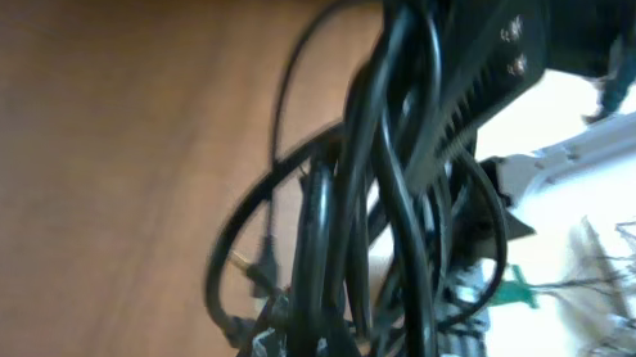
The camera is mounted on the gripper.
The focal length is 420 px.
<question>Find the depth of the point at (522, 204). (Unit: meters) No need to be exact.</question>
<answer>around 0.39 m</answer>
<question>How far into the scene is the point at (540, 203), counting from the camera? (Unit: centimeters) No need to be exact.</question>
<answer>around 39 cm</answer>
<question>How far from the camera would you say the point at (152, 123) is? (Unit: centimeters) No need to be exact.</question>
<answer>around 57 cm</answer>
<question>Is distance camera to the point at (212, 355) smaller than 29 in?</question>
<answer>yep</answer>
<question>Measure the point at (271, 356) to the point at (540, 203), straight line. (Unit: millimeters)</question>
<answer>around 383 mm</answer>
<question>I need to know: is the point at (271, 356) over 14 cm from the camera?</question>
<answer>nope</answer>
